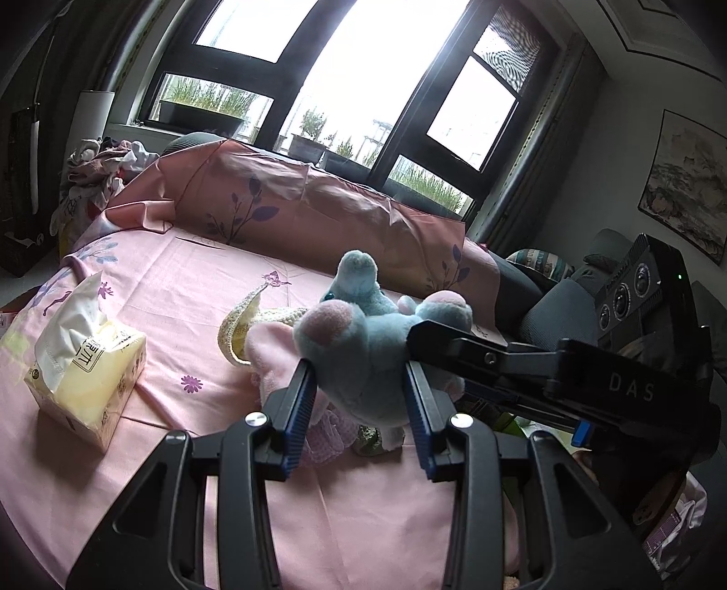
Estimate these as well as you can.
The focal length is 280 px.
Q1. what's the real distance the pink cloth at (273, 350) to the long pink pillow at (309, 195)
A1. Approximately 49.6 centimetres.

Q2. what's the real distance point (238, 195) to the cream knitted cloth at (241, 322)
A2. Approximately 40.9 centimetres.

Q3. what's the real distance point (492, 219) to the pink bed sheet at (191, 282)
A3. Approximately 140.0 centimetres.

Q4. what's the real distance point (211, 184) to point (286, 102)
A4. Approximately 74.0 centimetres.

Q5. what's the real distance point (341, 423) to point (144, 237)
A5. Approximately 46.6 centimetres.

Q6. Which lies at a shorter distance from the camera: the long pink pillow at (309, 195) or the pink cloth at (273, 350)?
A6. The pink cloth is closest.

